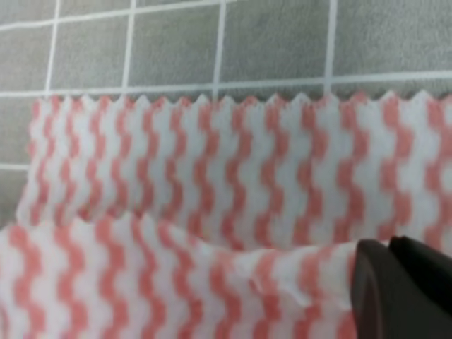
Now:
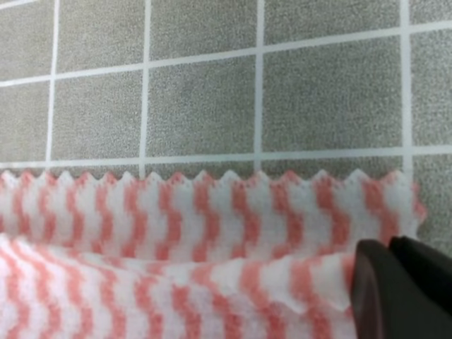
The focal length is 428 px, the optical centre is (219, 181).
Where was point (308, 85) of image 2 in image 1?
[379, 17]
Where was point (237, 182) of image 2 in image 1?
[307, 104]
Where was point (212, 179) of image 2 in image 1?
[283, 102]
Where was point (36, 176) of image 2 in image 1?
[113, 100]
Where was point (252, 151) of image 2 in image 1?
[323, 75]
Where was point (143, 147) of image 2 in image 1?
[217, 74]
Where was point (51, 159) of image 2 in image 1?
[128, 85]
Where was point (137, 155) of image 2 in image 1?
[211, 81]
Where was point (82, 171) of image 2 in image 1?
[157, 96]
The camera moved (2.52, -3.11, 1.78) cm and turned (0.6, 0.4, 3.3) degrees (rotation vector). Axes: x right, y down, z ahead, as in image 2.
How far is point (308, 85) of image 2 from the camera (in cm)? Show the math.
Same point in image 1: (379, 17)
Lens distortion: small
Without the rotation = (379, 17) rotated by (-0.6, -0.4, -3.3) degrees = (365, 14)
Disparity in y = 14 - 85 = -71 px
Pixels from centre = 14 - 181 = -167 px
Depth = (focal length * move down - pixels from centre * move ahead) / disparity = (428 * (-3.11) - (-167) * 1.78) / (-71) = (-1331.08 - (-297.26)) / (-71) = -1033.82 / (-71) = 14.6 cm
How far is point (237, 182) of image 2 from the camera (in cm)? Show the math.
Same point in image 1: (307, 104)
Lens distortion: small
Without the rotation = (307, 104) rotated by (-0.6, -0.4, -3.3) degrees = (299, 104)
Disparity in y = 104 - 182 = -78 px
Pixels from centre = 104 - 181 = -77 px
Depth = (focal length * move down - pixels from centre * move ahead) / disparity = (428 * (-3.11) - (-77) * 1.78) / (-78) = (-1331.08 - (-137.06)) / (-78) = -1194.02 / (-78) = 15.3 cm
